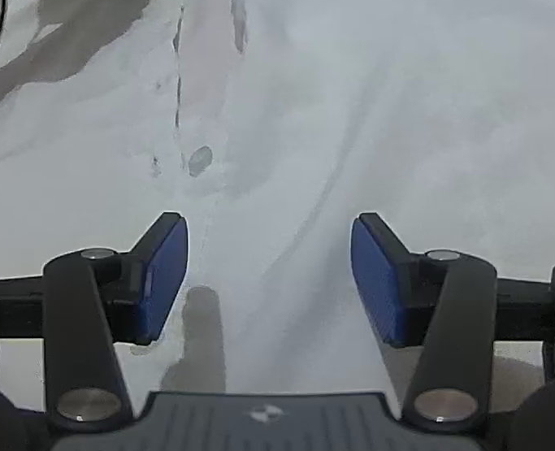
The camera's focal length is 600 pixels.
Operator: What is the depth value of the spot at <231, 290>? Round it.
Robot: 6 in
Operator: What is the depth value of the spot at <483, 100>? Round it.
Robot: 7 in
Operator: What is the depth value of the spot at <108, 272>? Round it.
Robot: 4 in
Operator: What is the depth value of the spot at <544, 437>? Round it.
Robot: 2 in
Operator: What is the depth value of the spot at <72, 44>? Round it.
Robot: 13 in
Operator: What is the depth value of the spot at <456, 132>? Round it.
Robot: 7 in
